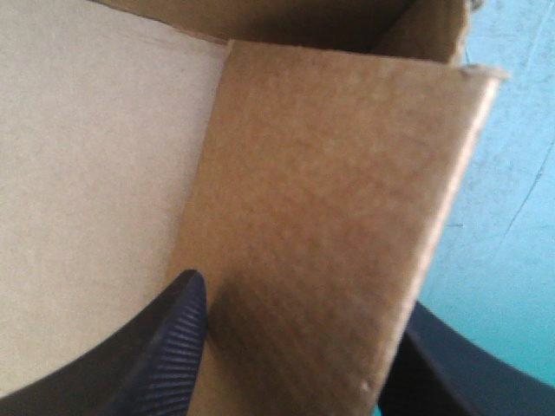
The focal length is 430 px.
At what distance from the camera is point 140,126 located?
0.17 meters

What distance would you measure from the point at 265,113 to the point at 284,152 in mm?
19

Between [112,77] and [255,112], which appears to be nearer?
[255,112]

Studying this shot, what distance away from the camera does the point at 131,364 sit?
0.07m

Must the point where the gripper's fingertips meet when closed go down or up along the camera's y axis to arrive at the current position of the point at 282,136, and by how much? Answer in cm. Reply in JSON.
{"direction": "up", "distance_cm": 4.5}

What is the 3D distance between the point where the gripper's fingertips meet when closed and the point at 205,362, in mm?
30

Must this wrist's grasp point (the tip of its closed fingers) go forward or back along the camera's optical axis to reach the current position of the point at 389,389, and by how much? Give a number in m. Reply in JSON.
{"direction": "back", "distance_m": 0.026}

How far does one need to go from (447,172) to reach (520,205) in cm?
13.6

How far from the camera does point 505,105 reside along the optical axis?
170mm

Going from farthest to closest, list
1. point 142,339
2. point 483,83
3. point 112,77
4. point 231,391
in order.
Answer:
point 112,77 → point 231,391 → point 142,339 → point 483,83

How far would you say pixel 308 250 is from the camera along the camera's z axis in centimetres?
9.0

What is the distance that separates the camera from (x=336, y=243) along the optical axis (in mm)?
82

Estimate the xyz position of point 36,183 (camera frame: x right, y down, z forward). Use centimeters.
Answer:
(-9.6, -0.2, 17.3)

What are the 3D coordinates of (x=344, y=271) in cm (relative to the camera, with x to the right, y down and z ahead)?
(1.3, 1.6, 7.9)

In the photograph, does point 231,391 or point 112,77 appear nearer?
point 231,391

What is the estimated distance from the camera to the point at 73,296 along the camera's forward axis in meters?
0.18

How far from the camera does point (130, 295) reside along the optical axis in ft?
0.59

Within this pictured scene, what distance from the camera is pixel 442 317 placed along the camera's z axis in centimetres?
18.5

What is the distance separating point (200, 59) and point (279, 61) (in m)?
0.06

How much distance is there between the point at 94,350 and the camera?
79mm

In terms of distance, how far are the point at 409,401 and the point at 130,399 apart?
52 millimetres

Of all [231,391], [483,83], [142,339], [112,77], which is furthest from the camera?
[112,77]

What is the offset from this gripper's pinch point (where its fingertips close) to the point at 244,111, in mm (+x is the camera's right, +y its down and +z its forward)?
(-12, -56, 11)

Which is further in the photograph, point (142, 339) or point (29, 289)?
point (29, 289)

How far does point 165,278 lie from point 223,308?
2.58 inches

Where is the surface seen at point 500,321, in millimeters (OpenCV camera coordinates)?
(96, 57, 185)
